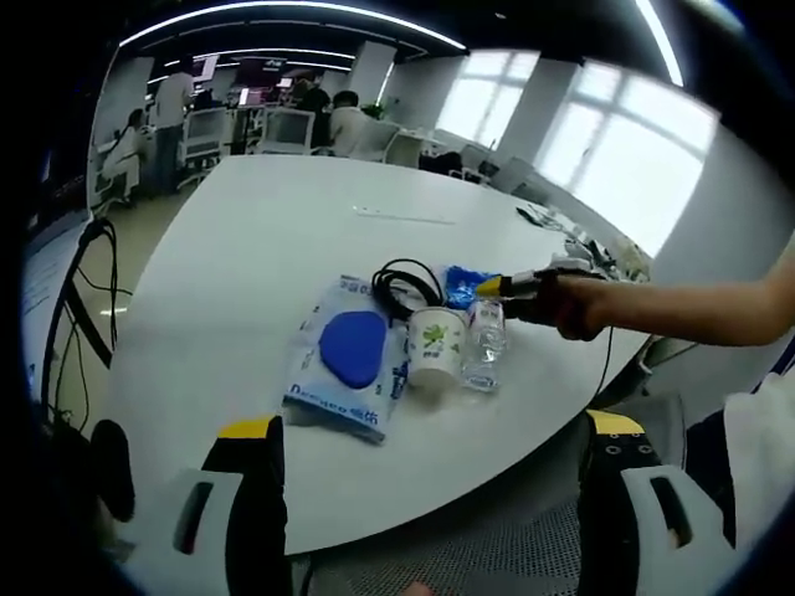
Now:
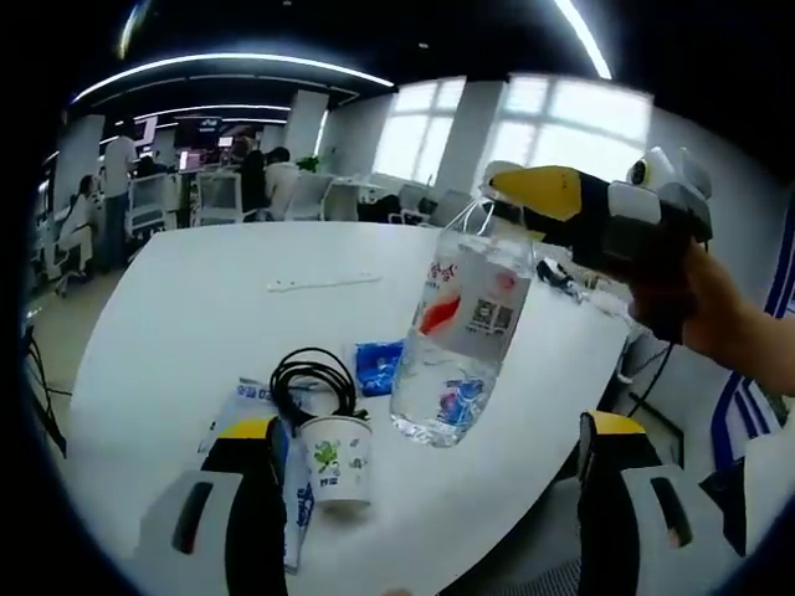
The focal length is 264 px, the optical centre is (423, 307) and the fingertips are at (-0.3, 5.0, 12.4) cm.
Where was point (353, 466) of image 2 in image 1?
[453, 348]
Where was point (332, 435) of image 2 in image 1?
[440, 321]
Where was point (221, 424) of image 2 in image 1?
[325, 310]
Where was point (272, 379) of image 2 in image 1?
[375, 277]
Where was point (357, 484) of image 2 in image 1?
[453, 363]
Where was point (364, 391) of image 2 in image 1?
[447, 303]
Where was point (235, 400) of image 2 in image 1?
[336, 292]
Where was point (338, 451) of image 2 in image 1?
[445, 333]
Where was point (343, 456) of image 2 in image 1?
[447, 338]
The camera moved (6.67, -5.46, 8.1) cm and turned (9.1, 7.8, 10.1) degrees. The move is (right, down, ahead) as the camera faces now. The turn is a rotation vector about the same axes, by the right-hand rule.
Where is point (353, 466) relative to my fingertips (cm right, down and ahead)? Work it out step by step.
In image 1: (453, 348)
Lens distortion: too large to triangulate
Estimated depth ≈ 19.2 cm
Right of the camera ≈ -6.1 cm
Down from the camera ≈ 13.8 cm
Offset = (right, down, depth) − fingertips = (-6.1, 13.8, 19.2) − (-0.3, 5.0, 12.4) = (-5.8, 8.8, 6.8) cm
Between the fingers? no
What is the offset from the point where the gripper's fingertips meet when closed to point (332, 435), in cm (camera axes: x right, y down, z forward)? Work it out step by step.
In image 1: (440, 321)
Lens distortion: too large to triangulate
Estimated depth ≈ 20.8 cm
Right of the camera ≈ -8.3 cm
Down from the camera ≈ 11.6 cm
Offset = (right, down, depth) − fingertips = (-8.3, 11.6, 20.8) − (-0.3, 5.0, 12.4) = (-8.0, 6.6, 8.4) cm
Between the fingers? no
